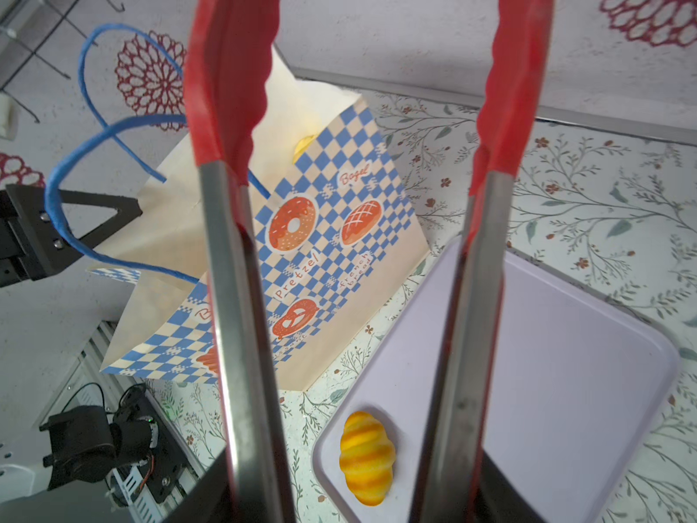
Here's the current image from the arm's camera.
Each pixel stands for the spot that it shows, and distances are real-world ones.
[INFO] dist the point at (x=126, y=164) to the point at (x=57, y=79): 157 mm
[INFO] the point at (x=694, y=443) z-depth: 281 mm
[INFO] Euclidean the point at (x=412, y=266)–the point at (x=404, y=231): 93 mm
